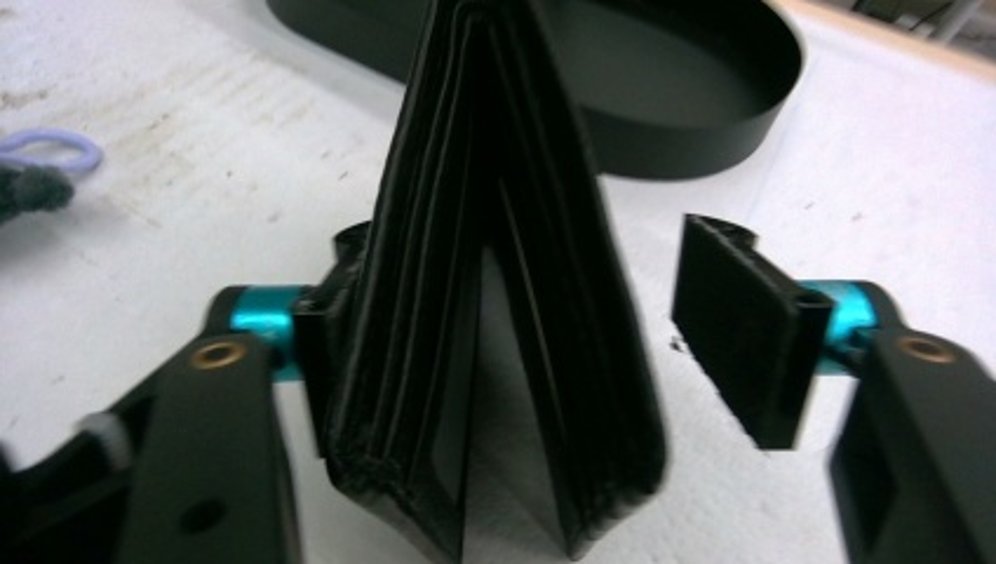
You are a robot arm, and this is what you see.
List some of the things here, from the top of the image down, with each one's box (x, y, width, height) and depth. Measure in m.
- black oval tray: [268, 0, 535, 179], 0.259 m
- purple loop: [0, 129, 103, 45], 0.196 m

